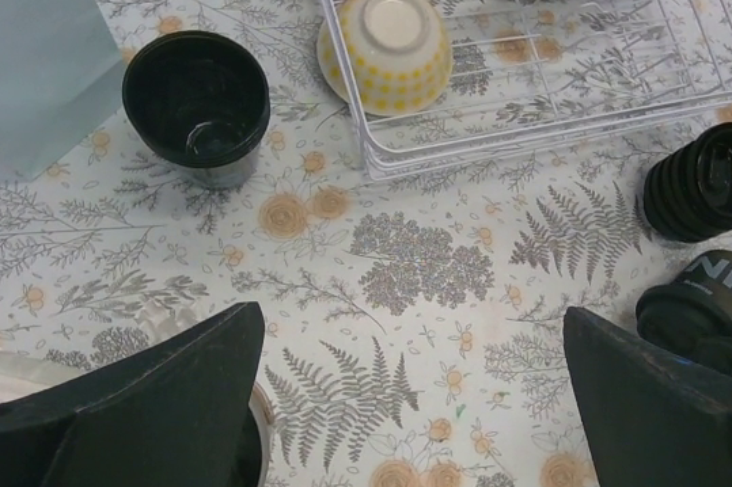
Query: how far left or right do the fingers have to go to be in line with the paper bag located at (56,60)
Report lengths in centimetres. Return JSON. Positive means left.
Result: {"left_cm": 23.5}
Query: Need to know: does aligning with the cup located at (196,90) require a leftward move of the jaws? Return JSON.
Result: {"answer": true}
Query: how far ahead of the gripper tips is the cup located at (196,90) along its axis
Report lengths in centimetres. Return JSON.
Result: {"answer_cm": 26.3}
